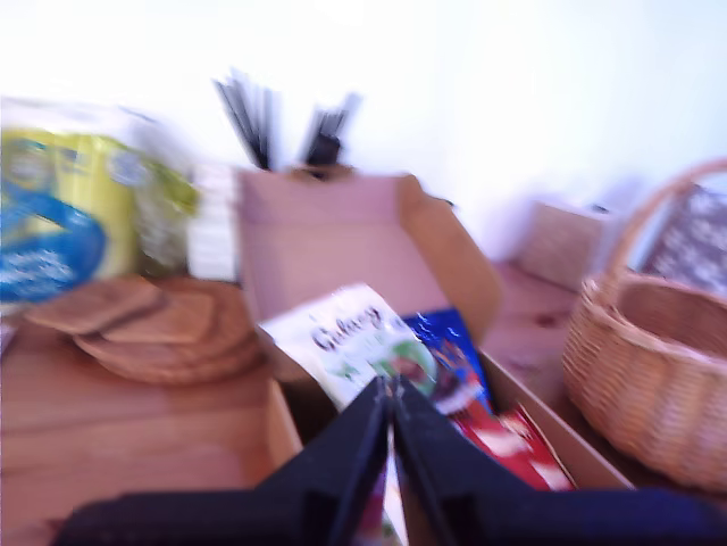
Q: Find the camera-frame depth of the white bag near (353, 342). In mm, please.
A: About 411 millimetres.
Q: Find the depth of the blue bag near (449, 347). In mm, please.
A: About 467 millimetres.
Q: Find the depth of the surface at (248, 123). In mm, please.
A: About 652 millimetres.
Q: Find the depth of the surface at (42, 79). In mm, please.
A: About 578 millimetres.
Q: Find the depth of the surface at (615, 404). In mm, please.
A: About 436 millimetres.
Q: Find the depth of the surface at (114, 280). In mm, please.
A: About 586 millimetres.
